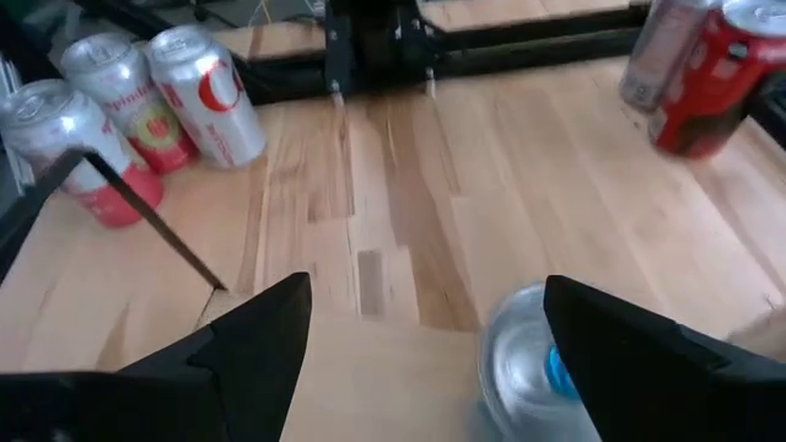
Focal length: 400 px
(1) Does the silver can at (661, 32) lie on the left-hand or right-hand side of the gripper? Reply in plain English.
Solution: To reach the silver can at (661, 32), the hand has to go right.
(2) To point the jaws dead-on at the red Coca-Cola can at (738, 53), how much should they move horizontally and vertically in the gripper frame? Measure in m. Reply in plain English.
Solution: In the end effector's frame, pointing the fingers straight at the red Coca-Cola can at (738, 53) calls for a shift of 0.240 m right and 0.069 m up.
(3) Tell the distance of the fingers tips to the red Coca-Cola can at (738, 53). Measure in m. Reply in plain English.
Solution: The straight-line distance between the gripper tips and the red Coca-Cola can at (738, 53) is 0.334 m.
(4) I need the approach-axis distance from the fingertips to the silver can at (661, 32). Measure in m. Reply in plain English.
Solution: Projected onto the approach axis, the distance from the fingertips to the silver can at (661, 32) comes to 0.303 m.
